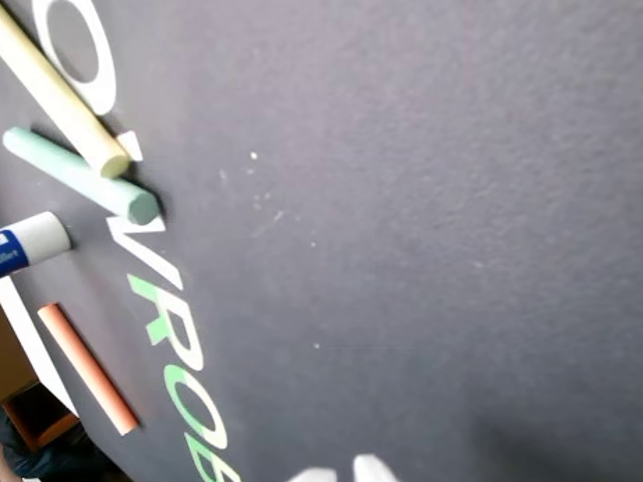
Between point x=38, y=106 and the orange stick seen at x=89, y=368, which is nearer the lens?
point x=38, y=106
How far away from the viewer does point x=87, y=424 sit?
That's 364 mm.
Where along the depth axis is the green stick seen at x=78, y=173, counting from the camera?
It's 151 mm away.
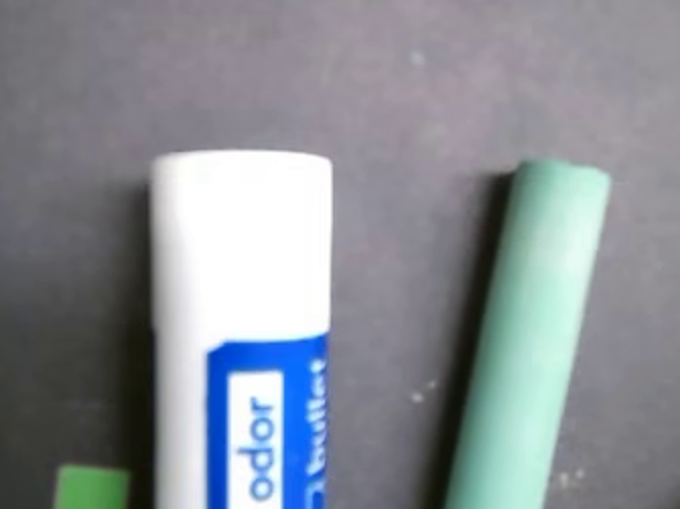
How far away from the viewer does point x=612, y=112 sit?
That's 88 mm.
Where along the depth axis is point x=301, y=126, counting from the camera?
It's 82 mm away.
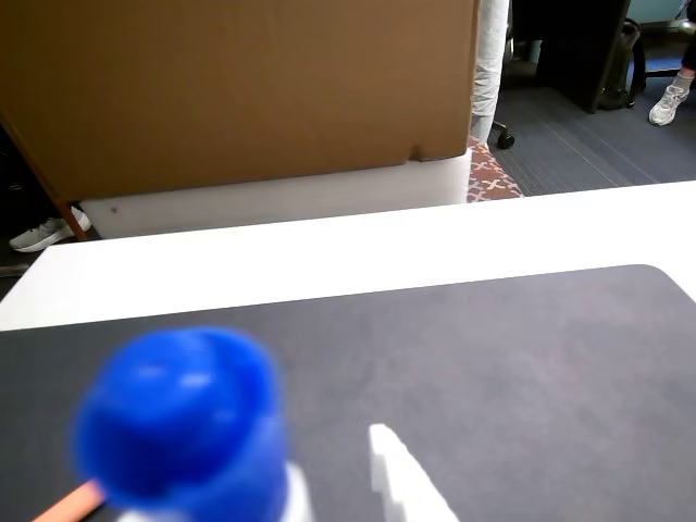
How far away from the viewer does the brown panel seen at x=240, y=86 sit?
That's 308 mm.
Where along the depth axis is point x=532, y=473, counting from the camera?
It's 134 mm away.
